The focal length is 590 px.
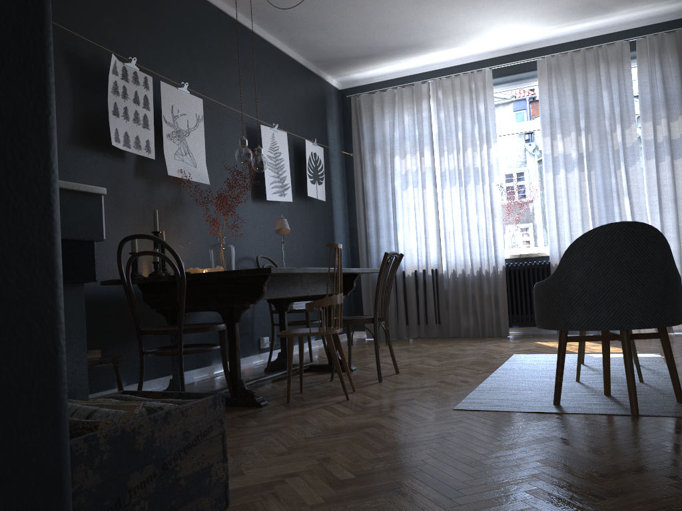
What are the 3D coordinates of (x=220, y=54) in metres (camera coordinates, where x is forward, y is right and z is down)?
(4.82, -0.98, -1.72)

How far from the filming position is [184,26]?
4.41 metres

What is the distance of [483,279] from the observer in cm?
608

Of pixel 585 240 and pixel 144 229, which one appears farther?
pixel 144 229

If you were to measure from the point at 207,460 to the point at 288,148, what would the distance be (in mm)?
4489

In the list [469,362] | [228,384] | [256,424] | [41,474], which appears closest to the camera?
[41,474]

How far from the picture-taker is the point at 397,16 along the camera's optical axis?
529 cm

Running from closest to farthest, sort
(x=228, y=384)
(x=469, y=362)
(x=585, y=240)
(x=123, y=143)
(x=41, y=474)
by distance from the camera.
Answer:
(x=41, y=474)
(x=585, y=240)
(x=228, y=384)
(x=123, y=143)
(x=469, y=362)

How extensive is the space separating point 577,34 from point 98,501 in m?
6.16

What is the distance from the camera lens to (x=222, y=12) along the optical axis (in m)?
4.87

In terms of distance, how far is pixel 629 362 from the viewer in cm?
250

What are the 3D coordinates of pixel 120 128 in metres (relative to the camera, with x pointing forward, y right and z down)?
(3.61, -1.35, -0.83)

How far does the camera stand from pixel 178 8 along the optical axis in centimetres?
435

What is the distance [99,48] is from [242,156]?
1.08 meters

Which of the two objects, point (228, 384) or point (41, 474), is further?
point (228, 384)

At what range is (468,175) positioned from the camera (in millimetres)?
6175

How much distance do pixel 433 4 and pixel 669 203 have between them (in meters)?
2.82

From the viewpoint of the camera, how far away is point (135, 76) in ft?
12.3

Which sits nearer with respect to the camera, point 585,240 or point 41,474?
point 41,474

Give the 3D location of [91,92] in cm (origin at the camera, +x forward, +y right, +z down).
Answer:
(355, -150, -104)

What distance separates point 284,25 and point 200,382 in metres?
3.26

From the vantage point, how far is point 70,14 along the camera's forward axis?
11.3 ft

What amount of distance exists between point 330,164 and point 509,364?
3.41 m
